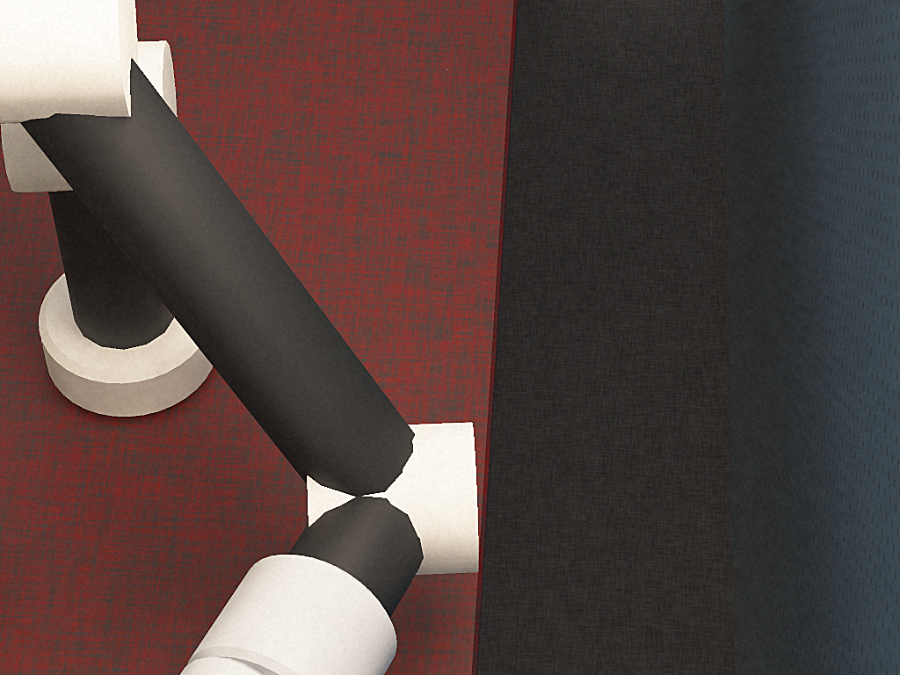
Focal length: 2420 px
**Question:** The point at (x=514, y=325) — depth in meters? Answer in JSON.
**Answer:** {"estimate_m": 2.22}

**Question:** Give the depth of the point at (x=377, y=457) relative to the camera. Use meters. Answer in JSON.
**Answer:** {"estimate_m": 1.03}

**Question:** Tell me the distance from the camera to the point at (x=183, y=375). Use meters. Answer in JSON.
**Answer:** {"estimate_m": 1.20}

